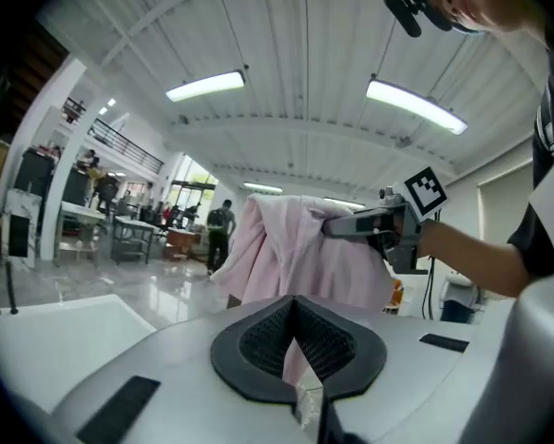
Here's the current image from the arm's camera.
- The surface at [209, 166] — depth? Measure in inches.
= 161.7
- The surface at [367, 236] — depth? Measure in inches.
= 8.2
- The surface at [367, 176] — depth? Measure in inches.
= 111.3
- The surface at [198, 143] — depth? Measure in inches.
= 123.1
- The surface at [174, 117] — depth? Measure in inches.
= 88.2
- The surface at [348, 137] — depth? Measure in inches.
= 68.1
